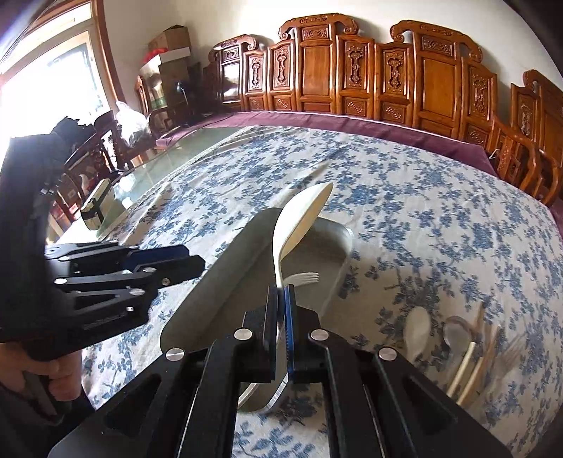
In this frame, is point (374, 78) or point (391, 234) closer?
point (391, 234)

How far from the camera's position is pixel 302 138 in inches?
22.36

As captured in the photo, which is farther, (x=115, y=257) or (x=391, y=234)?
(x=391, y=234)

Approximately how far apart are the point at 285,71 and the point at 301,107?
28.3cm

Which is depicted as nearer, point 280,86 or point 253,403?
point 253,403

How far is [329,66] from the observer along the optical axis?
0.979m

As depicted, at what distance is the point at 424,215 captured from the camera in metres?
0.297

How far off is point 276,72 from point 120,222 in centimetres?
131.9

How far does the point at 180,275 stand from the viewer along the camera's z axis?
0.457 ft

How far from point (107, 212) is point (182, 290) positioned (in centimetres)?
44.2

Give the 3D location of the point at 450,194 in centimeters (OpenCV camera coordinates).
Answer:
(32.7, -7.0, 32.5)

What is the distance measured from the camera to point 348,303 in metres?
0.221

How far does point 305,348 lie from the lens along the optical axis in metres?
0.072

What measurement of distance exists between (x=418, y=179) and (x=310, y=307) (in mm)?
340

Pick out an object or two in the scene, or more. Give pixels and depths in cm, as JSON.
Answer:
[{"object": "carved chairs", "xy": [352, 70], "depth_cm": 92.6}]

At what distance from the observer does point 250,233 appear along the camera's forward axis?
0.846 ft

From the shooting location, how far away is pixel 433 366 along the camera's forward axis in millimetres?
146

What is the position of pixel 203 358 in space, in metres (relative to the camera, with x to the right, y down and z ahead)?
(-0.030, 0.049, 0.069)
